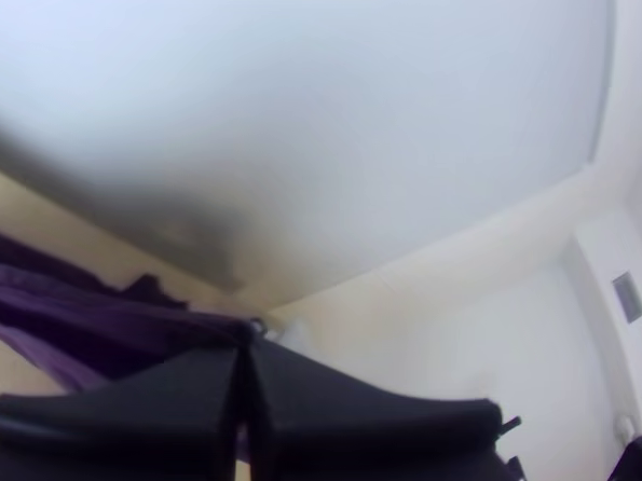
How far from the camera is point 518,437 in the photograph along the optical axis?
1.574 meters

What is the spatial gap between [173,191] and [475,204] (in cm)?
88.9

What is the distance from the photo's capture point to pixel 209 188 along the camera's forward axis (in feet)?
2.514

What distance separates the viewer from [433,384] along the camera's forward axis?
6.070 ft

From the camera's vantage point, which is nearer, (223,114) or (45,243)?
(45,243)

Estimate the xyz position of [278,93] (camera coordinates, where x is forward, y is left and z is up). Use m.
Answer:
(0.615, 0.065, 0.258)

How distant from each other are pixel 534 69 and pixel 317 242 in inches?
29.49

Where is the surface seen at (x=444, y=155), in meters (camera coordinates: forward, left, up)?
(0.876, -0.311, 0.206)

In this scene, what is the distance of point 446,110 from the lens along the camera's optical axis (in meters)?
0.749

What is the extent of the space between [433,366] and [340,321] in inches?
26.54

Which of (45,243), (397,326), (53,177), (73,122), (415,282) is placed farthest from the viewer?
(397,326)

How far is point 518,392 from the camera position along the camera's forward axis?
5.527 feet

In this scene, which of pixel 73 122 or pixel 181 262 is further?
pixel 181 262

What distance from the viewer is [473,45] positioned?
2.020 feet

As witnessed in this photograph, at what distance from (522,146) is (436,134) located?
0.329 meters

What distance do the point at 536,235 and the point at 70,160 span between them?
5.611 ft

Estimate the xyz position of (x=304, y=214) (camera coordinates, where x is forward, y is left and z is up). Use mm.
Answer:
(932, 40, 66)

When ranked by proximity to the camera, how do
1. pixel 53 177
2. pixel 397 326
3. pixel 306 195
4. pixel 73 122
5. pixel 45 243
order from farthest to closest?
pixel 397 326, pixel 306 195, pixel 53 177, pixel 73 122, pixel 45 243

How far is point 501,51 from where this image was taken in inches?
25.11

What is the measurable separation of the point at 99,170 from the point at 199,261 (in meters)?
0.422

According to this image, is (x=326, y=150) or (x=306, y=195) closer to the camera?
(x=326, y=150)

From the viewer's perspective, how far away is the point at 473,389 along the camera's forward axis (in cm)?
176.7

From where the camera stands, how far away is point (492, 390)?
1731mm
